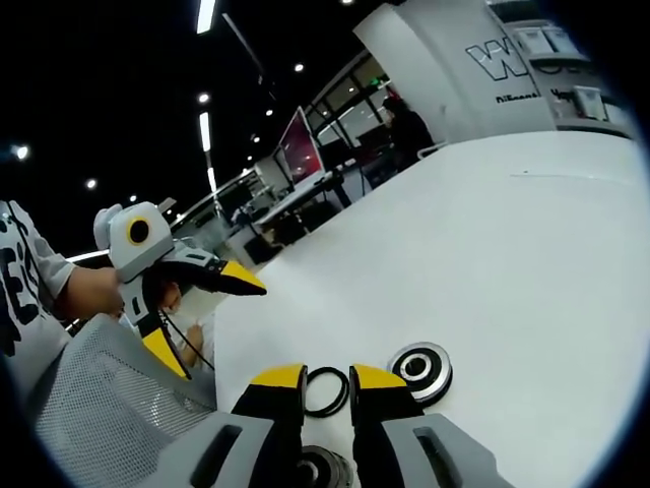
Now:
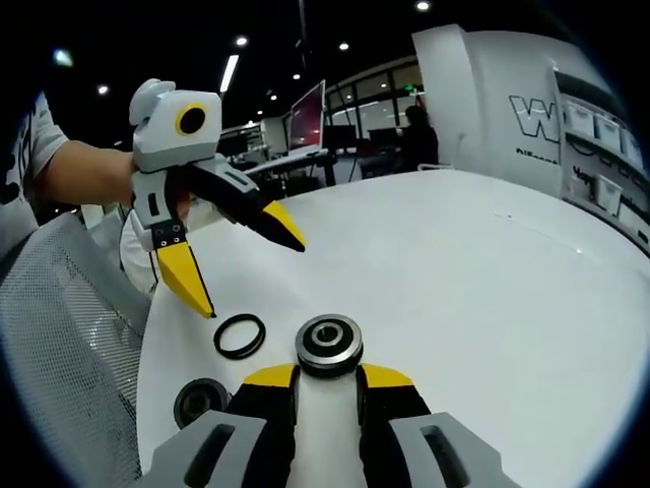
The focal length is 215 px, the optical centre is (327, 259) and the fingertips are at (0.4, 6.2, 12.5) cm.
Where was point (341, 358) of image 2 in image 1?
[434, 388]
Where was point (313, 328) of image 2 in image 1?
[400, 364]
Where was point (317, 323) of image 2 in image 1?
[403, 357]
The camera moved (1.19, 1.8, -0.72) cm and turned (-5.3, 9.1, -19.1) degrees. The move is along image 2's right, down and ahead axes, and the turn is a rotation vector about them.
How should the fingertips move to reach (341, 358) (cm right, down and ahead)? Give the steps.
Match in image 1: (434, 388)
Lens distortion: too large to triangulate
Estimated depth ≈ 11.0 cm
Right of the camera ≈ 0.8 cm
Down from the camera ≈ 5.5 cm
Offset = (right, down, depth) − fingertips = (0.8, 5.5, 11.0) − (0.4, 6.2, 12.5) = (0.4, -0.7, -1.5) cm
Between the fingers? yes
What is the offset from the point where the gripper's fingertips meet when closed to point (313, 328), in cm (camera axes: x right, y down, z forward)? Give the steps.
Match in image 1: (400, 364)
Lens distortion: too large to triangulate
Estimated depth ≈ 13.2 cm
Right of the camera ≈ -0.9 cm
Down from the camera ≈ 4.4 cm
Offset = (right, down, depth) − fingertips = (-0.9, 4.4, 13.2) − (0.4, 6.2, 12.5) = (-1.3, -1.8, 0.7) cm
Between the fingers? maybe
